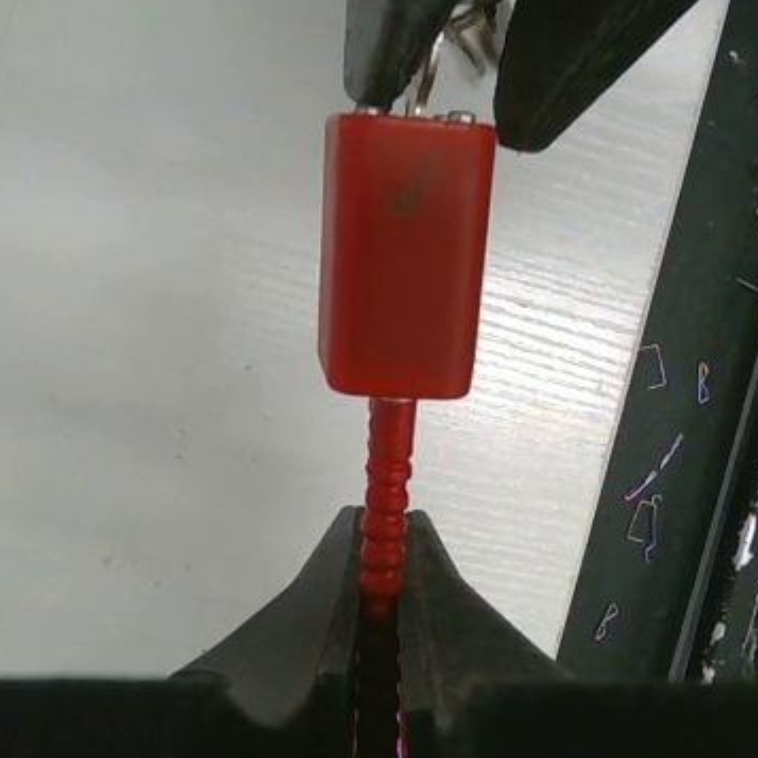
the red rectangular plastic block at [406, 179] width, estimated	17mm
